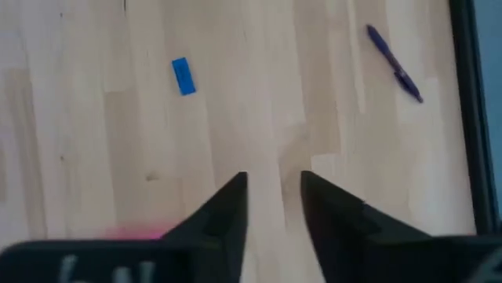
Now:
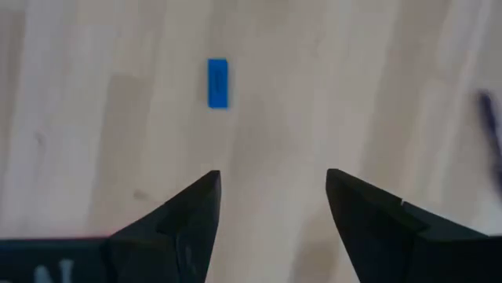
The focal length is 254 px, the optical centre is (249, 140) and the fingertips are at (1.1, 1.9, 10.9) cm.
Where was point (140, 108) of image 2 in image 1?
[132, 111]
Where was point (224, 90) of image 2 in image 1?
[189, 80]
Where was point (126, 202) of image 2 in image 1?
[141, 186]
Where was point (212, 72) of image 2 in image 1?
[177, 68]
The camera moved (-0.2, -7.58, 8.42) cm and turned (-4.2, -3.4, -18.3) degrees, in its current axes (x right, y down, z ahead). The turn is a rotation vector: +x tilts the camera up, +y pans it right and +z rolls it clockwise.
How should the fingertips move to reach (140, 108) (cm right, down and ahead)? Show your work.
In image 1: (132, 111)
Lens distortion: small
Corrected for the turn = (132, 111) rotated by (4.2, 3.4, 18.3) degrees = (166, 60)
Shift in y = 60 - 108 = -48 px
Pixels from centre = 60 - 140 = -80 px
Depth = (focal length * move down - pixels from centre * move ahead) / shift = (254 * (-7.58) - (-80) * 8.42) / (-48) = (-1925.32 - (-673.6)) / (-48) = -1251.72 / (-48) = 26.1 cm
Right of the camera = (x - centre x) * depth / focal length = (140 - 249) * 26.1 / 254 = -11.2 cm
Down from the camera = (y - centre y) * depth / focal length = (108 - 140) * 26.1 / 254 = -3.3 cm
From the fingertips = (right, down, depth) - fingertips = (-11.2, -3.3, 26.1) - (1.1, 1.9, 10.9) = (-12.3, -5.2, 15.2) cm
Would closing now pinch that exact spot? no
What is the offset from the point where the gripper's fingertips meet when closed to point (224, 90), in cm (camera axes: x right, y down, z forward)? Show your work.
In image 1: (189, 80)
Lens distortion: small
Corrected for the turn = (189, 80) rotated by (4.2, 3.4, 18.3) degrees = (228, 47)
Shift in y = 47 - 90 = -43 px
Pixels from centre = 47 - 140 = -93 px
Depth = (focal length * move down - pixels from centre * move ahead) / shift = (254 * (-7.58) - (-93) * 8.42) / (-43) = (-1925.32 - (-783.06)) / (-43) = -1142.26 / (-43) = 26.6 cm
Right of the camera = (x - centre x) * depth / focal length = (224 - 249) * 26.6 / 254 = -2.6 cm
Down from the camera = (y - centre y) * depth / focal length = (90 - 140) * 26.6 / 254 = -5.2 cm
From the fingertips = (right, down, depth) - fingertips = (-2.6, -5.2, 26.6) - (1.1, 1.9, 10.9) = (-3.7, -7.1, 15.7) cm
Would closing now pinch that exact spot? no
